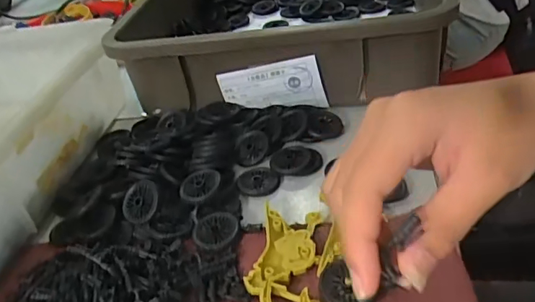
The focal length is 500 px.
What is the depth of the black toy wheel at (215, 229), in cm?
39.4
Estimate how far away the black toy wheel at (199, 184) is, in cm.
43.0
